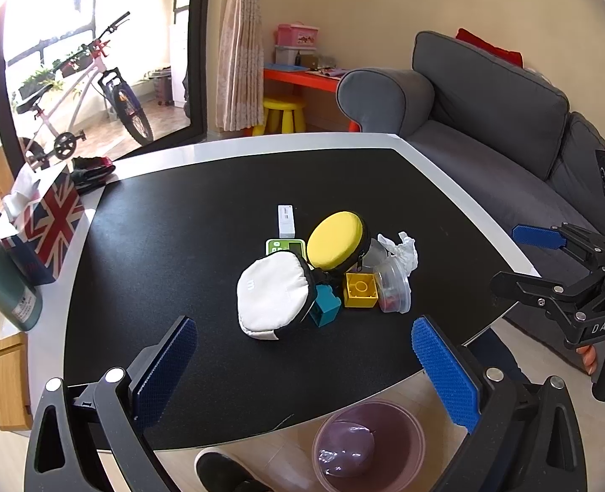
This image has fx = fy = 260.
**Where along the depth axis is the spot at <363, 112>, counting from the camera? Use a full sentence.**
The z-distance from the camera to the spot at <363, 112> is 0.695m.

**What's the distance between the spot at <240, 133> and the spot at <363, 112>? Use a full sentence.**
As the crow flies, the spot at <240, 133> to the spot at <363, 112> is 0.982m.

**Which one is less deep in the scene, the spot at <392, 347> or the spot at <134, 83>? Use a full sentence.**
Of the spot at <134, 83> and the spot at <392, 347>, the one nearer the lens is the spot at <392, 347>.

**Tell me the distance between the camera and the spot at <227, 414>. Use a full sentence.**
The spot at <227, 414> sits 0.179m from the camera.

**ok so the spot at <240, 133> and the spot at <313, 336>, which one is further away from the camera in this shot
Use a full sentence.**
Of the spot at <240, 133> and the spot at <313, 336>, the more remote from the camera is the spot at <240, 133>.

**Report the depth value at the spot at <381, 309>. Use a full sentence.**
The spot at <381, 309> has a depth from the camera of 0.269m.

